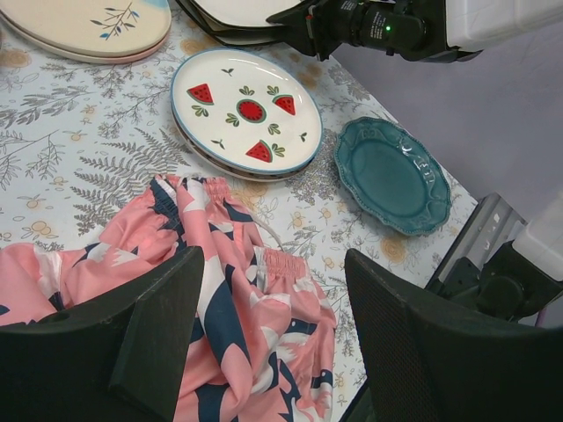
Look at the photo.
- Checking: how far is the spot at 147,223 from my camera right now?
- About 31.4cm.
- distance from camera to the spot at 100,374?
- About 6.6cm.
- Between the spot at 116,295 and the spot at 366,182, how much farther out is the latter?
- About 40.5cm.
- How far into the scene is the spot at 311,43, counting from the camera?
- About 50.4cm.
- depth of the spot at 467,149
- About 60.6cm.
